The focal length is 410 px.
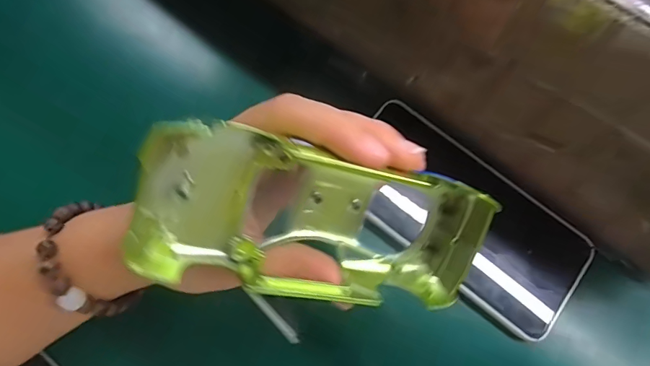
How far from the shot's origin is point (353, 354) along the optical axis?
432 mm

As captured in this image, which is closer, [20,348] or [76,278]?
[76,278]

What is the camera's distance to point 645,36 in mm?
146

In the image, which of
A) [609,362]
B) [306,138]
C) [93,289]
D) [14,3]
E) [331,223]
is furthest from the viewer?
[14,3]

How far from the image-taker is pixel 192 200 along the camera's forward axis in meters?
0.141

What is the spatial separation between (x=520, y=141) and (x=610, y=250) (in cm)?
9.9

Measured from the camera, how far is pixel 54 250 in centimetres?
19.0

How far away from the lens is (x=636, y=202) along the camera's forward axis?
0.218 meters

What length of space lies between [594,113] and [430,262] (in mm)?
104

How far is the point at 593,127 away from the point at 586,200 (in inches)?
2.62

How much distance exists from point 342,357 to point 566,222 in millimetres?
266

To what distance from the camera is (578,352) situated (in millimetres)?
417

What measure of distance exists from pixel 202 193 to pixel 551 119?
18.0cm

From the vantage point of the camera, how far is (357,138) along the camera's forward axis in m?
0.135

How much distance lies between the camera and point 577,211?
261 millimetres

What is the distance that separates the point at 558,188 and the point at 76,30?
634 mm

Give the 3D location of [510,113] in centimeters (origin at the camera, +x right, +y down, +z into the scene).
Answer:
(10.3, -3.9, 22.8)

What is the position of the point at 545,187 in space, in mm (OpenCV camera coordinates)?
(142, 3, 263)

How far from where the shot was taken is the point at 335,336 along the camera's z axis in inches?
17.47

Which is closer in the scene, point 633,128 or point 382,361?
point 633,128

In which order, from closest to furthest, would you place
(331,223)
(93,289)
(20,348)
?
1. (331,223)
2. (93,289)
3. (20,348)

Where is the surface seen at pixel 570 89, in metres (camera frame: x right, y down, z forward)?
(0.114, -0.043, 0.190)

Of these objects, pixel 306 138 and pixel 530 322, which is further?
pixel 530 322
